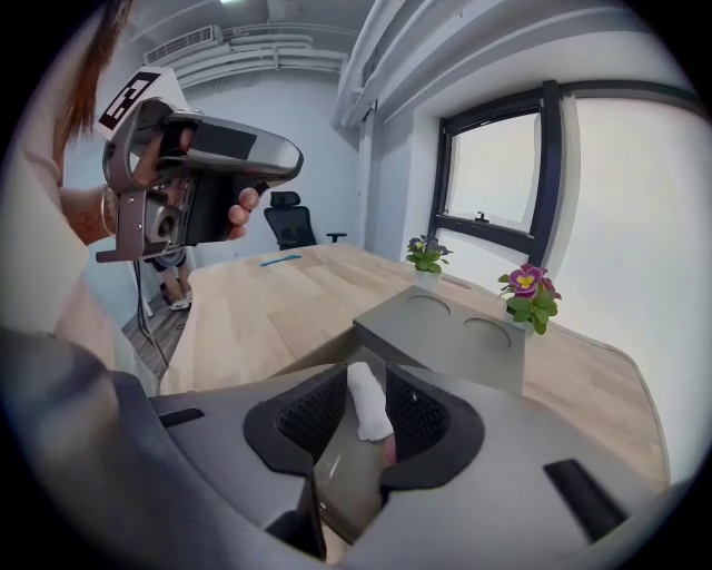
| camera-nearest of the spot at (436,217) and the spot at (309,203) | The spot at (436,217). |
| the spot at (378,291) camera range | 438 millimeters. |
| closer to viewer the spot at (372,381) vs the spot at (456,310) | The spot at (372,381). |
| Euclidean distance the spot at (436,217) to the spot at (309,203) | 1531 millimeters. |
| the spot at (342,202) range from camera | 2078 millimeters. |
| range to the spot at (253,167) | 88 millimeters. |
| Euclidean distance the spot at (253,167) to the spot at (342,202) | 2234 millimeters. |
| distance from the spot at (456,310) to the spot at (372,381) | 198 millimeters. |
